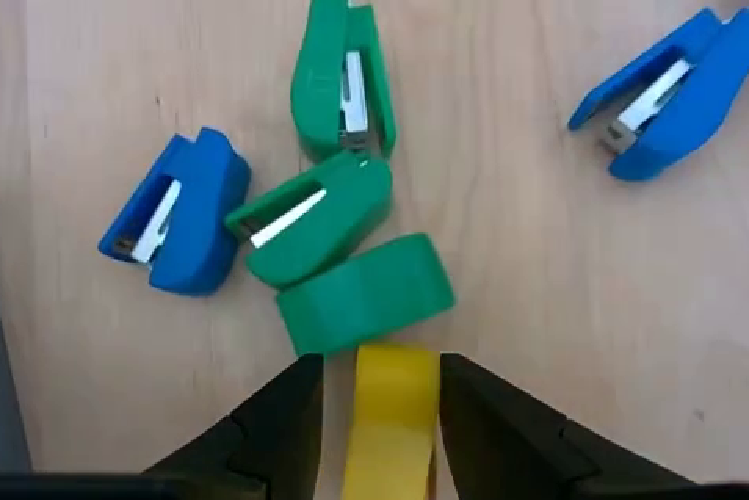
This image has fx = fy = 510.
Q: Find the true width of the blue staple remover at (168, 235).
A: I'd put it at 2.7 centimetres.
